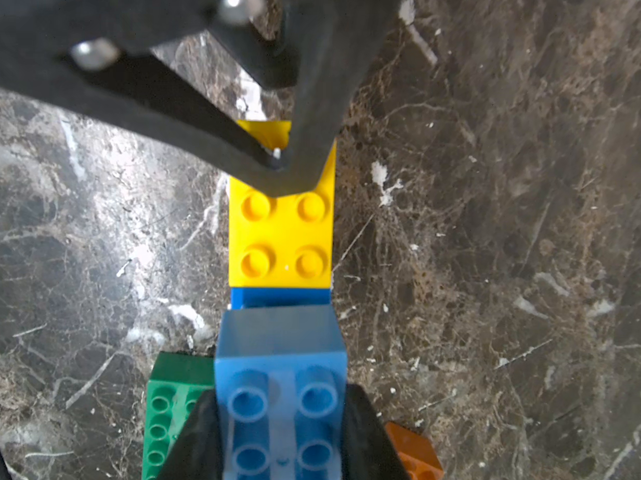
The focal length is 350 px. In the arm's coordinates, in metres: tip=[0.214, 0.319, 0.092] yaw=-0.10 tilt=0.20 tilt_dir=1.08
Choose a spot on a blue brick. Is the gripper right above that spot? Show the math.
Blue brick: at (246, 296)
Spot straight below the gripper: (282, 408)
Offset right in the picture ≈ -0.010 m
Offset up in the picture ≈ 0.020 m
Picture right, in the arm's axes = (cos(yaw), sin(yaw)) = (cos(-0.10), sin(-0.10)) = (0.995, -0.100)
Picture up, in the arm's axes = (-sin(yaw), cos(yaw)) = (0.100, 0.995)
Move = offset right · picture right + offset up · picture up = -0.010 · (0.995, -0.100) + 0.020 · (0.100, 0.995) = (-0.008, 0.021) m
New position = tip + move = (0.214, 0.319) + (-0.008, 0.021) = (0.206, 0.340) m
Length of the move = √((-0.008)² + 0.021²) = 0.022 m
Lined up (within 0.02 m)? 0.022 ≥ 0.02, so no
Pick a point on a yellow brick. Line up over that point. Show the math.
Yellow brick: at (280, 229)
Spot straight below the gripper: (282, 408)
Offset right in the picture ≈ 0.001 m
Offset up in the picture ≈ 0.040 m
Picture right, in the arm's axes = (cos(yaw), sin(yaw)) = (cos(-0.10), sin(-0.10)) = (0.995, -0.100)
Picture up, in the arm's axes = (-sin(yaw), cos(yaw)) = (0.100, 0.995)
Move = offset right · picture right + offset up · picture up = 0.001 · (0.995, -0.100) + 0.040 · (0.100, 0.995) = (0.005, 0.040) m
New position = tip + move = (0.214, 0.319) + (0.005, 0.040) = (0.219, 0.359) m
Length of the move = √(0.005² + 0.040²) = 0.040 m
Lined up before moving (within 0.02 m)? 0.040 ≥ 0.02, so no
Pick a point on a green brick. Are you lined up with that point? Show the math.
Green brick: at (180, 381)
Spot straight below the gripper: (282, 408)
Offset right in the picture ≈ -0.045 m
Offset up in the picture ≈ -0.047 m (as if seen from straight overhead; perspective puts the point's pixel above the landing spot)
Picture right, in the arm's axes = (cos(yaw), sin(yaw)) = (cos(-0.10), sin(-0.10)) = (0.995, -0.100)
Picture up, in the arm's axes = (-sin(yaw), cos(yaw)) = (0.100, 0.995)
Move = offset right · picture right + offset up · picture up = -0.045 · (0.995, -0.100) + (-0.047) · (0.100, 0.995) = (-0.049, -0.042) m
New position = tip + move = (0.214, 0.319) + (-0.049, -0.042) = (0.165, 0.277) m
Length of the move = √((-0.049)² + (-0.042)²) = 0.065 m
Lined up (within 0.02 m)? 0.065 ≥ 0.02, so no
